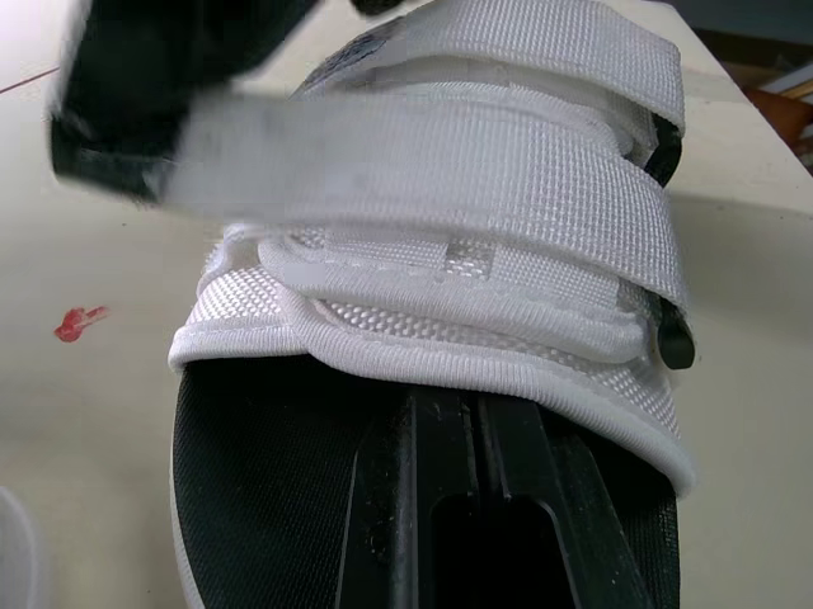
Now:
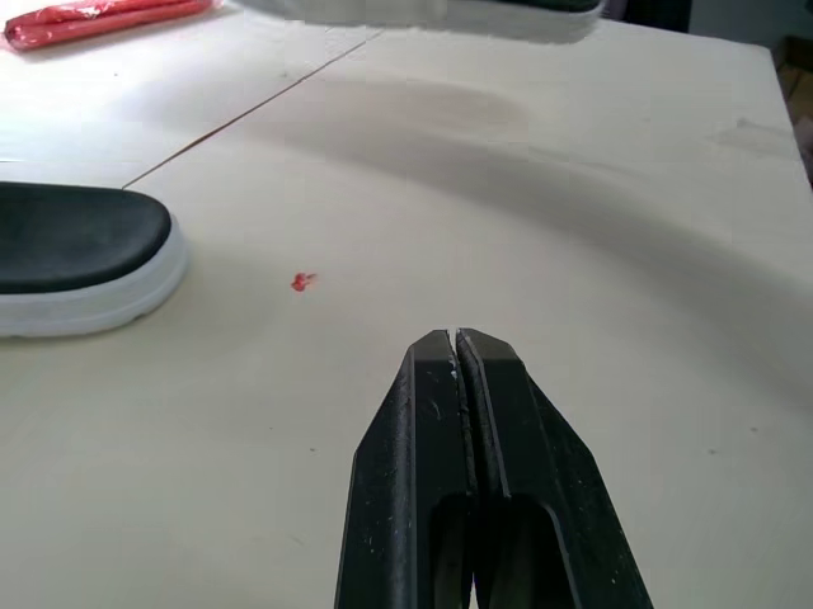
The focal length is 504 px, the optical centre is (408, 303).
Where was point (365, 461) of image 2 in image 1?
on the gripper
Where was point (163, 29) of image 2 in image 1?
out of view
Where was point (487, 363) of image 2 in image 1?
on the gripper
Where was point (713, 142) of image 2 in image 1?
hidden
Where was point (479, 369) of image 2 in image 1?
on the gripper
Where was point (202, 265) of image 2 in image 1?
out of view
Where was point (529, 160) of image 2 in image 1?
hidden
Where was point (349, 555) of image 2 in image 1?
on the gripper
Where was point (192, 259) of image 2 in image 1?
out of view
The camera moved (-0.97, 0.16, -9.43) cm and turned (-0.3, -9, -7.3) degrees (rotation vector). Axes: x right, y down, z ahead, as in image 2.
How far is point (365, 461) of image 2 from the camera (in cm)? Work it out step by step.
Match in image 1: it moves with the camera, so can't triangulate
Depth by eye ≈ 6.6 cm
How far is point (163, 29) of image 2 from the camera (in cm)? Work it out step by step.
Match in image 1: out of view, so can't triangulate
Depth by eye ≈ 47.9 cm
